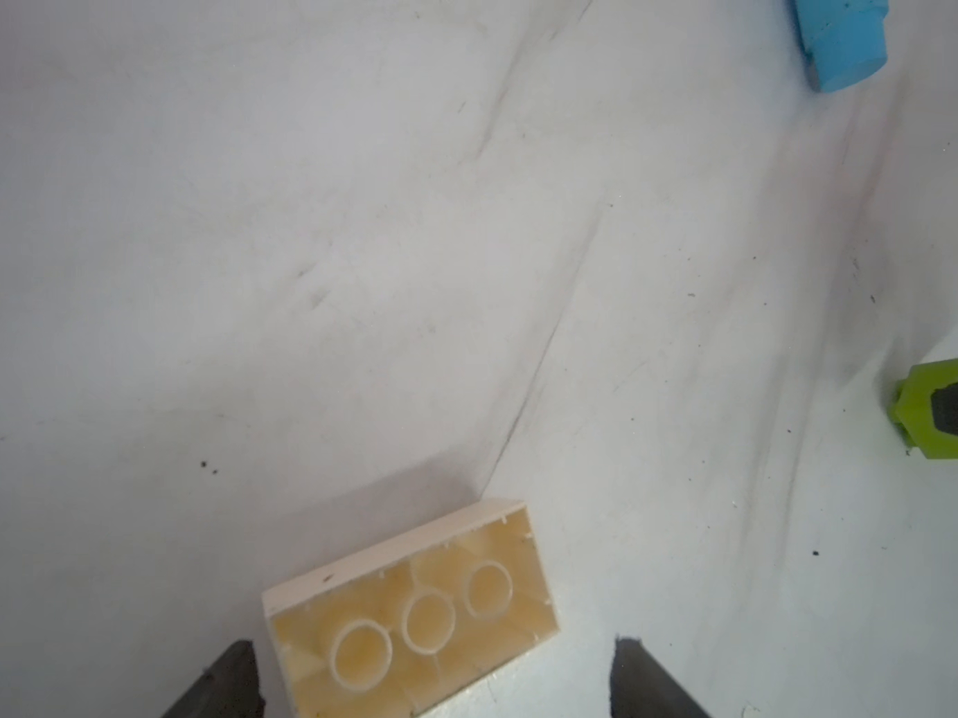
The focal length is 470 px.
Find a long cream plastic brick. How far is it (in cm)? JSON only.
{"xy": [404, 621], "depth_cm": 10.0}
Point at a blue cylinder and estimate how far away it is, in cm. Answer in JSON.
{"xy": [842, 32], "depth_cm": 21.7}
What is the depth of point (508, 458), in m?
0.140
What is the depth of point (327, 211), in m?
0.127
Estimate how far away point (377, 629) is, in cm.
9.7
